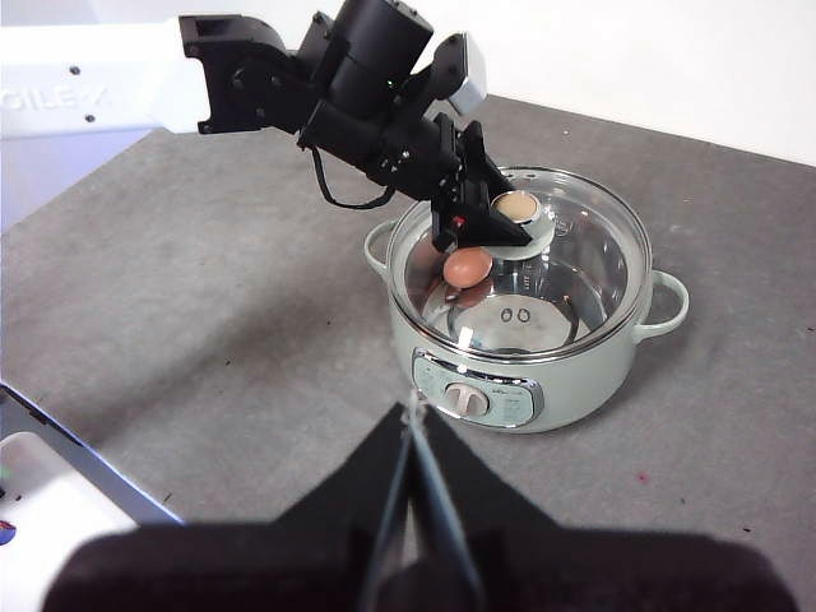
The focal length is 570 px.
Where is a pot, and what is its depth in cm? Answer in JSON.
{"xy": [574, 370], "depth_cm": 47.2}
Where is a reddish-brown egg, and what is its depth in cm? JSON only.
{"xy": [468, 265], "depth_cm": 59.8}
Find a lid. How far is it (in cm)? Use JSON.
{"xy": [574, 269], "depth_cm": 60.5}
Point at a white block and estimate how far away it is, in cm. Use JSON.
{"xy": [50, 509], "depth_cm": 56.4}
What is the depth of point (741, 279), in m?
0.649
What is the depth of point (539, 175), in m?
0.570
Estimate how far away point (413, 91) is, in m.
0.393
